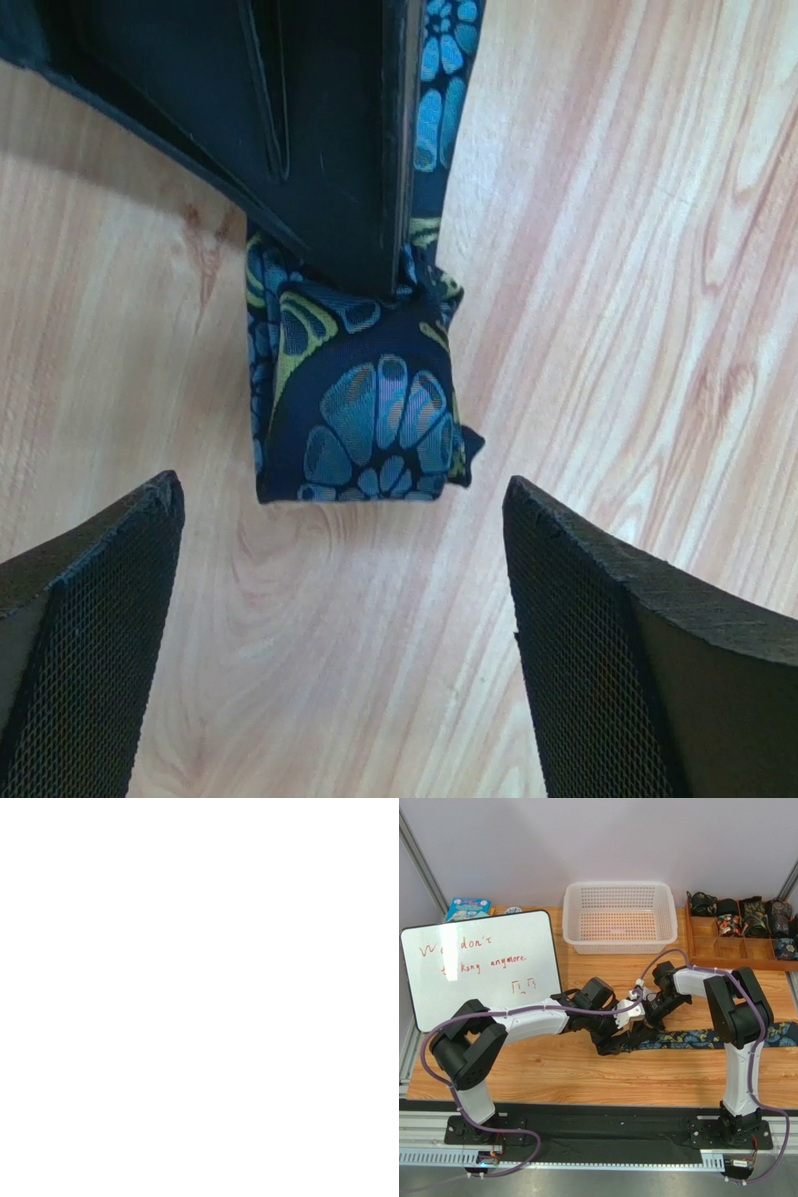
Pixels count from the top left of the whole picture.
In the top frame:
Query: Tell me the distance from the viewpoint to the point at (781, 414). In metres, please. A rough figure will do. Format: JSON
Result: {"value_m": 0.21}
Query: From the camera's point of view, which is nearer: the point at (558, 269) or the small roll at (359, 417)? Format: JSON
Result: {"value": "small roll at (359, 417)"}
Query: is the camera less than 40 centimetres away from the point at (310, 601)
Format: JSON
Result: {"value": true}
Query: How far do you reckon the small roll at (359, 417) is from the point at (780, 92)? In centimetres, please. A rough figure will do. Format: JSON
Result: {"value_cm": 14}
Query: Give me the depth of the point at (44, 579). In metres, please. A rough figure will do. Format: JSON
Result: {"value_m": 0.09}
